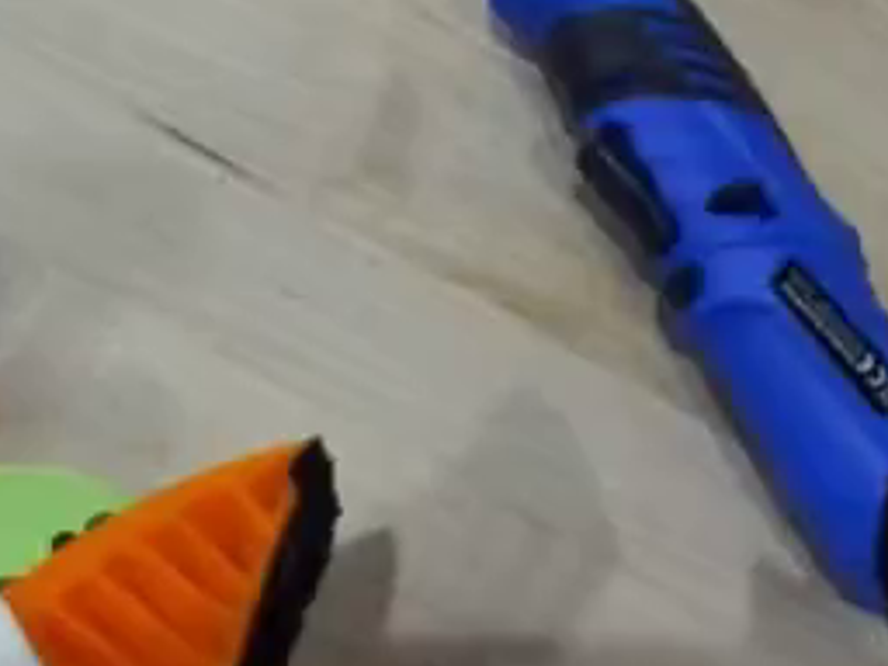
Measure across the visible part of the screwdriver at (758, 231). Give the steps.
Actual size ≈ 4.6 cm
Edge pixels: (658, 296), (816, 195)
Size in the image = √((816 − 658)² + (296 − 195)²) = 188 px
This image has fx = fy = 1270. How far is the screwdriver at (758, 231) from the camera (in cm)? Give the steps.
Distance from the camera = focal length × actual size ÷ size in the image = 1270 × 4.6 ÷ 188 = 31.1 cm
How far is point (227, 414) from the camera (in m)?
0.311
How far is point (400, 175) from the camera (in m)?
0.333
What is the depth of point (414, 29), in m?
0.342
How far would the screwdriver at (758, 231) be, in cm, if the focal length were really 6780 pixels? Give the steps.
Distance from the camera = focal length × actual size ÷ size in the image = 6780 × 4.6 ÷ 188 = 165.9 cm
